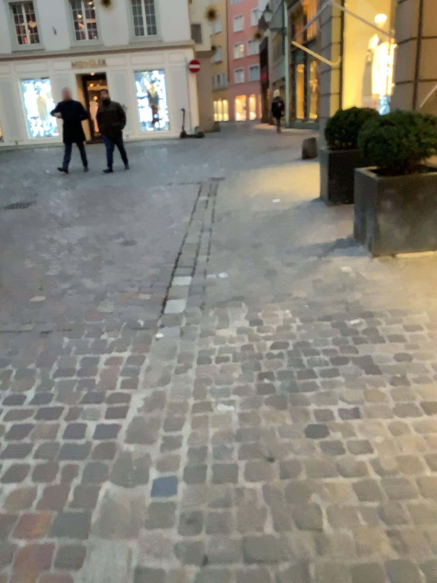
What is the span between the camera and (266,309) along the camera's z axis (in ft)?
9.78

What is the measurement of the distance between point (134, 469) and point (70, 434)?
351 mm

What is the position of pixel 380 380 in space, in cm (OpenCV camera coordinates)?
(73, 43, 215)

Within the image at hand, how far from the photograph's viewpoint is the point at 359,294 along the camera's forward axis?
309 cm

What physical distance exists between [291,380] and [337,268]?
62.1 inches

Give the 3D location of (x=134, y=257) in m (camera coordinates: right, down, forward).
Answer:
(-0.72, -0.24, 4.17)

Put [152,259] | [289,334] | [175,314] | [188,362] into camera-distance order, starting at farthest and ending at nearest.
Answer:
[152,259], [175,314], [289,334], [188,362]

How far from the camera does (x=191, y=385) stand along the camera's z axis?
2.26 m

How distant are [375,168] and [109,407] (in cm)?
277

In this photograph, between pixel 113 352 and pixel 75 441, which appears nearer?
pixel 75 441

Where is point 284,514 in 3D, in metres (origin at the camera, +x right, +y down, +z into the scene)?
(0.21, 0.72, 1.51)

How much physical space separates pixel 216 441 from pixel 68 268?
2555mm

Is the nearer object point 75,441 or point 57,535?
point 57,535

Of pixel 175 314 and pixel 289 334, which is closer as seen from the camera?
pixel 289 334

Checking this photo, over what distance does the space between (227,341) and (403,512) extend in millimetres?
1323

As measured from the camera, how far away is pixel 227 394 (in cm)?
216

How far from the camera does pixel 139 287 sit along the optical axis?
3502 mm

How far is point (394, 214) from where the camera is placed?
3.65 metres

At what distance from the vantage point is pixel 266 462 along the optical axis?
1725 millimetres

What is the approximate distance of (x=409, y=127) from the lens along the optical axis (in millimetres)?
3521

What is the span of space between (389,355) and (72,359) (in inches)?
63.5

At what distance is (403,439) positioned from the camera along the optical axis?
1.78 metres

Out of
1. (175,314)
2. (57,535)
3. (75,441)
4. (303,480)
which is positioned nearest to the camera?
(57,535)
